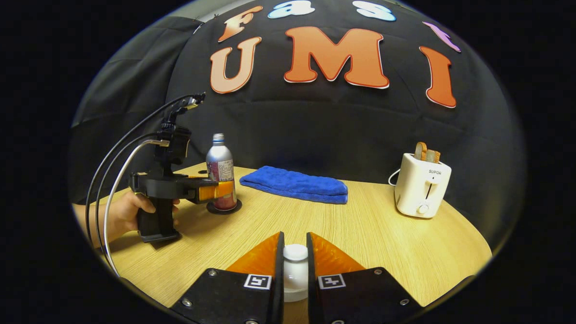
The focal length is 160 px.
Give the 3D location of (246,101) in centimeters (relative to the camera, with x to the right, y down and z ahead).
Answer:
(-16.9, -28.3, 57.4)

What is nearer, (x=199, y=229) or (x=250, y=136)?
(x=199, y=229)

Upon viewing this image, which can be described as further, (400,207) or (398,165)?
(398,165)

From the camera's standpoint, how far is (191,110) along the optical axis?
610 mm

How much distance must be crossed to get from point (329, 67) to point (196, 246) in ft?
2.21

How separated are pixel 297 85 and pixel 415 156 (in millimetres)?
494

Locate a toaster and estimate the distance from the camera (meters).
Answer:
[421,185], 0.267 meters

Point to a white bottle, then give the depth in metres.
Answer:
(295, 275), 0.083 metres

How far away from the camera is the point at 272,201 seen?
1.386ft

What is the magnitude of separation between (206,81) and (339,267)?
0.83 metres

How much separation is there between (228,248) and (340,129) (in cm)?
51.3

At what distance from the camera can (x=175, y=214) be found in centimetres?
28.9

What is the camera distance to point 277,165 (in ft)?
2.11

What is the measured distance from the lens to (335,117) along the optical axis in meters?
0.50

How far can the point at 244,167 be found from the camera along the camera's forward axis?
2.248ft

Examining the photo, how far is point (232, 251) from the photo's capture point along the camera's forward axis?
0.690 feet

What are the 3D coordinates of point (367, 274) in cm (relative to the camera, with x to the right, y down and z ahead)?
(4.7, 7.6, 5.9)

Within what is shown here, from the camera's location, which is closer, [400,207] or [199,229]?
[199,229]

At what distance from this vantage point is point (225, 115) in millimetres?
606

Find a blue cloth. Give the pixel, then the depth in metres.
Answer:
(294, 183), 0.494 metres
